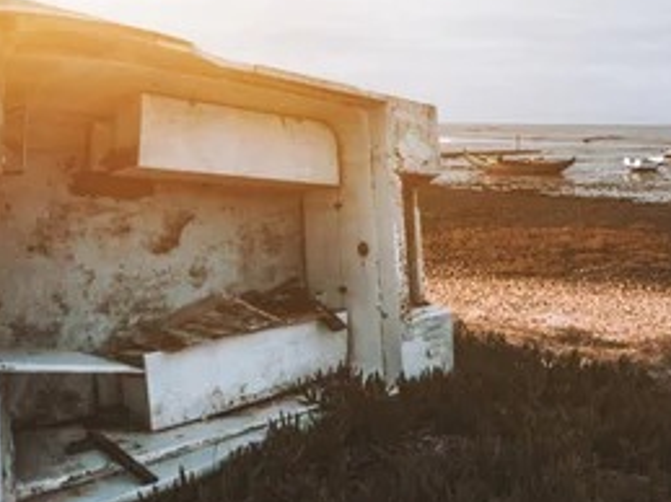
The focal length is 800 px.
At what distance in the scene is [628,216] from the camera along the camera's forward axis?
25613 mm

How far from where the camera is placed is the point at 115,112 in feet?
16.2

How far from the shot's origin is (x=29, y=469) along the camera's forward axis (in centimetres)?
408

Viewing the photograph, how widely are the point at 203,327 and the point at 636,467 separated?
2.84 metres

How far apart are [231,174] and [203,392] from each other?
4.37 feet

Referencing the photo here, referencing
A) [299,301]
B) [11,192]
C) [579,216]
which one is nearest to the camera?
[11,192]

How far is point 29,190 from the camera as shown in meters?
5.00

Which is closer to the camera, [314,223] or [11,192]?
[11,192]

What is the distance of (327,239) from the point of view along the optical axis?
19.9 ft

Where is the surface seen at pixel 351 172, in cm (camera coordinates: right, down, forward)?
(13, -59, 591)

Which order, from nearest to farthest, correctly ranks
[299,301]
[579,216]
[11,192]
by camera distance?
[11,192], [299,301], [579,216]

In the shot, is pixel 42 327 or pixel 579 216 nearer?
pixel 42 327

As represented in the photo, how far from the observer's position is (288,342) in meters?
5.39

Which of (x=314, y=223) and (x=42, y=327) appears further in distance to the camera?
(x=314, y=223)

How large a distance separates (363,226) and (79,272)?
6.27 feet

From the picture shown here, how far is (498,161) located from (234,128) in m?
41.3

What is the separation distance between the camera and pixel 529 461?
14.8 ft

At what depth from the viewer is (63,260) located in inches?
203

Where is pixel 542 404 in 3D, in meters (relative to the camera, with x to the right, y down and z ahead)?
(1.51, 1.11, 5.76)

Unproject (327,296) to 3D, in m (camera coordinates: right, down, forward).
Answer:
(-0.04, 0.33, 6.09)

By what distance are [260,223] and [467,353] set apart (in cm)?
243

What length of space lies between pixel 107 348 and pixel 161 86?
1689 millimetres

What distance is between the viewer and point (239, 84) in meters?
4.91
